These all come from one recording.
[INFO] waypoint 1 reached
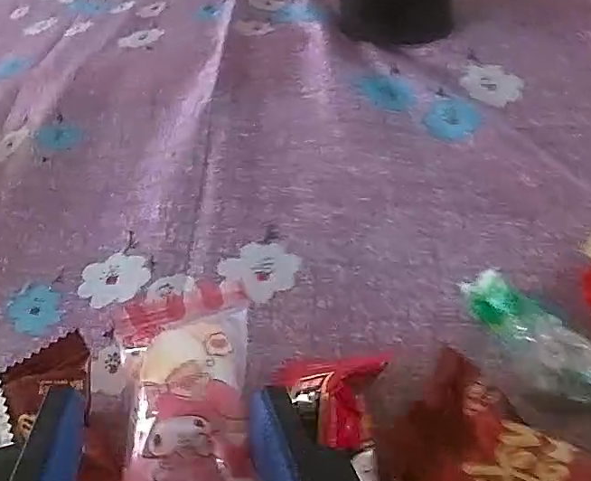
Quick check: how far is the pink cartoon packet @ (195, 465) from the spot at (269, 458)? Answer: 26 mm.
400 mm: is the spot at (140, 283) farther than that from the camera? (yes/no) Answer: No.
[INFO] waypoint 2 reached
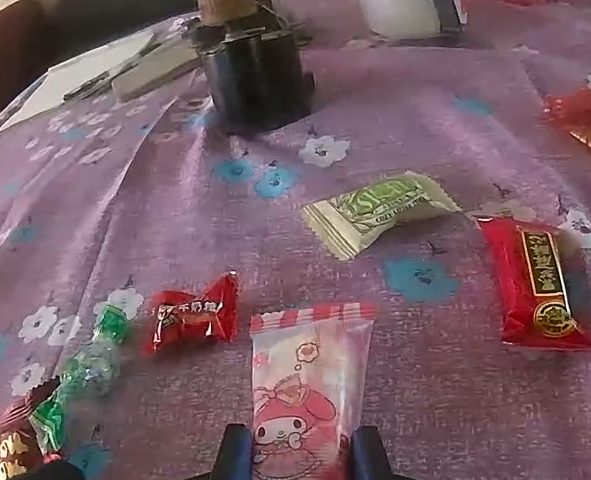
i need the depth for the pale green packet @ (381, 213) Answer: 182 mm.
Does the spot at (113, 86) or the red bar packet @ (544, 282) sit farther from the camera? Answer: The spot at (113, 86).
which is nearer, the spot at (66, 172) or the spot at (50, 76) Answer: The spot at (66, 172).
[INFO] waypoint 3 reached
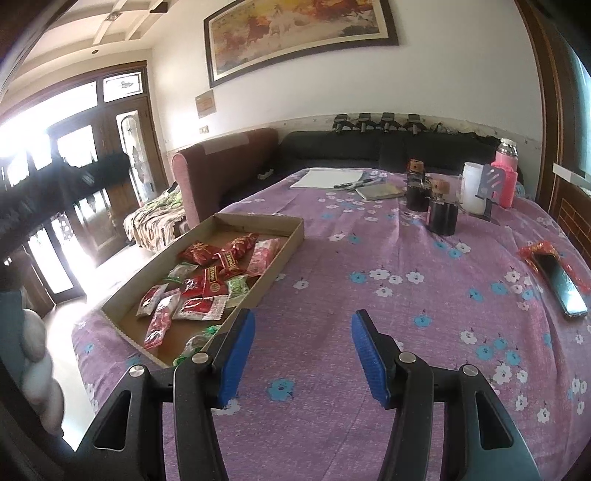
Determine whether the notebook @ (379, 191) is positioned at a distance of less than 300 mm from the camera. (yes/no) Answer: No.
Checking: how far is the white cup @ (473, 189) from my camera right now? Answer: 375 mm.
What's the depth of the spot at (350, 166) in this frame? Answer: 1482 mm.
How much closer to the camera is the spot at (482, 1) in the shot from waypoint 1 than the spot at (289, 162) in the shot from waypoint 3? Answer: 1438 mm.
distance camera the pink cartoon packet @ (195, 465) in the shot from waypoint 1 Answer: 118 mm.
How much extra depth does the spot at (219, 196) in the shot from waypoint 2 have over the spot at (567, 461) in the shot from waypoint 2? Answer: 135 mm.
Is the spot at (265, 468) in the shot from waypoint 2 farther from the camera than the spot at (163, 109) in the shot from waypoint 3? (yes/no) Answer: No.
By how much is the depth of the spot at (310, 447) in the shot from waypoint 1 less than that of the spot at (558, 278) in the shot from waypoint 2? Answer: 37 mm.
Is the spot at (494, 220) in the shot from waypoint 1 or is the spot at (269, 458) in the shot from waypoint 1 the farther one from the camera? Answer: The spot at (494, 220) in the shot from waypoint 1.
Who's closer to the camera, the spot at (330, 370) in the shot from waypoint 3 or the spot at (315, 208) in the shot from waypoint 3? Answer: The spot at (330, 370) in the shot from waypoint 3.
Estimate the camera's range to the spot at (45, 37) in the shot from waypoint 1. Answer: 316 mm.
